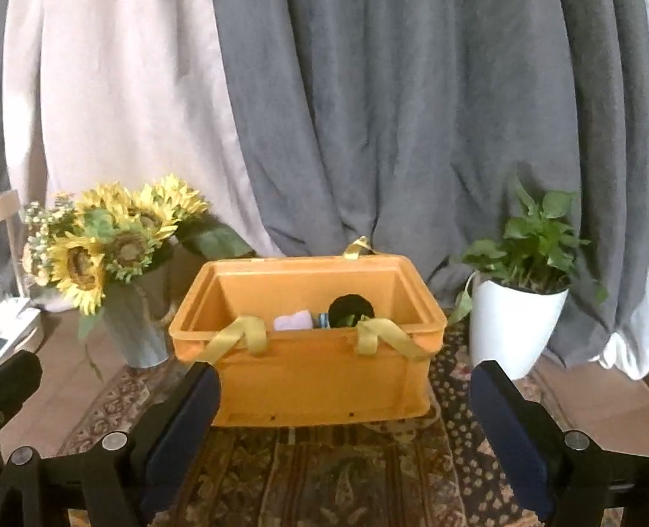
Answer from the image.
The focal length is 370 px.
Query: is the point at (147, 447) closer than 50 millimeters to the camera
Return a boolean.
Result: False
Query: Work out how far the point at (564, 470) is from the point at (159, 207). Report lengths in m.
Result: 0.489 meters.
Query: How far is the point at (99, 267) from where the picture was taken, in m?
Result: 0.351 meters.
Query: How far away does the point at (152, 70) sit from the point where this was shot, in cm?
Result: 46.0 centimeters.
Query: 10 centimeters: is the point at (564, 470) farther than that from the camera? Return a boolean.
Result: False
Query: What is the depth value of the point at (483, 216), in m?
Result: 0.565 meters.
